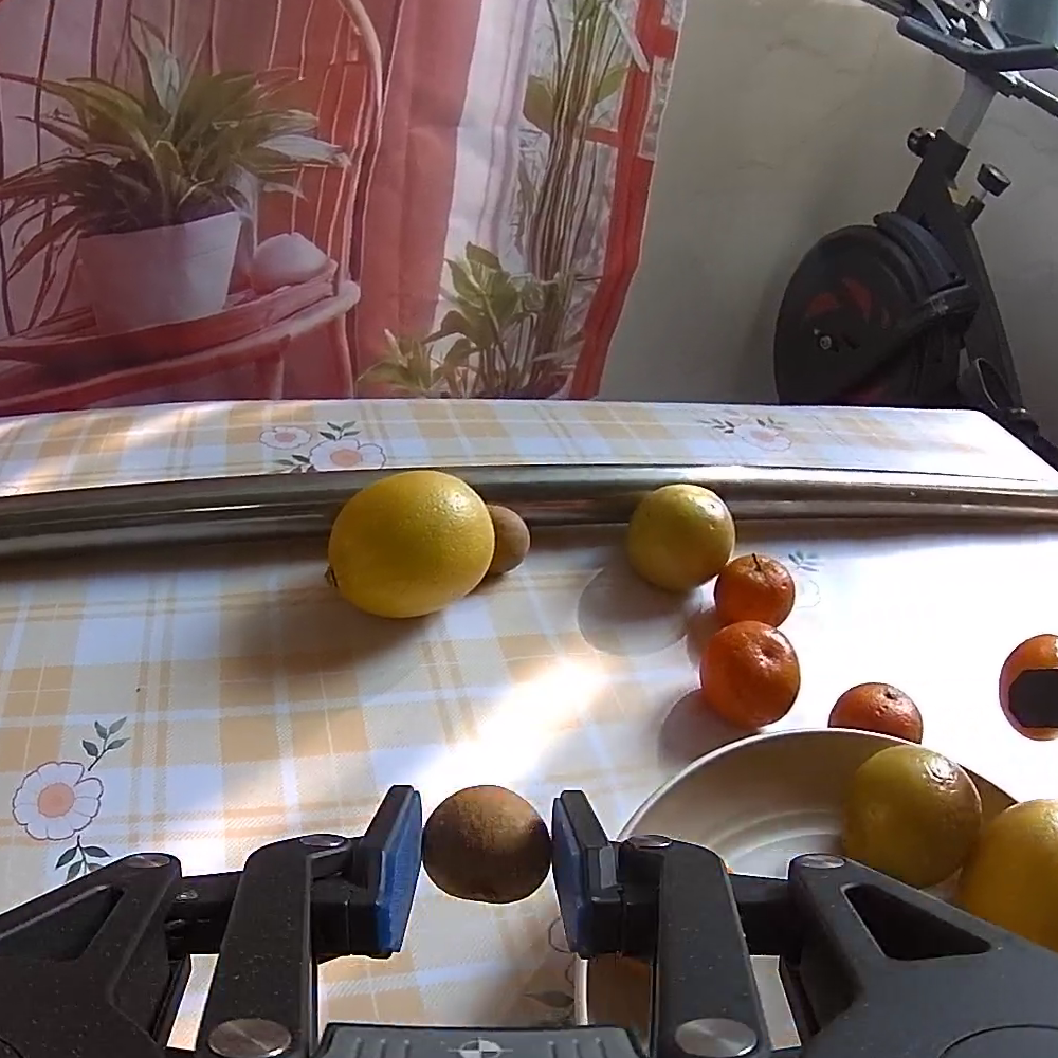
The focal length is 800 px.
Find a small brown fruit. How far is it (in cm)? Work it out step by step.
Pixel: (487, 840)
Endpoints: (487, 785), (487, 901)
Size in pixels = 901 - 785 = 116 px
Physical size ≈ 2.2 cm
Depth = focal length * physical size / size in pixels = 800 * 2.2 / 116 = 15.2 cm
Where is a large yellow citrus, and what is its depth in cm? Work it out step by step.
Pixel: (411, 540)
Endpoints: (333, 582), (484, 507)
Size in pixels = sqrt((484 - 333)^2 + (582 - 507)^2) = 169 px
Physical size ≈ 6.2 cm
Depth = focal length * physical size / size in pixels = 800 * 6.2 / 169 = 29.3 cm
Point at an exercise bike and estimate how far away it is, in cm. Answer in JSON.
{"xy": [887, 315], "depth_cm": 112.1}
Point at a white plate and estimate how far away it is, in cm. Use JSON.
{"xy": [763, 798], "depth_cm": 24.2}
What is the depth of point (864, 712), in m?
0.26
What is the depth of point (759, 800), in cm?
24.1
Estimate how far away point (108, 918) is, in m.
0.08
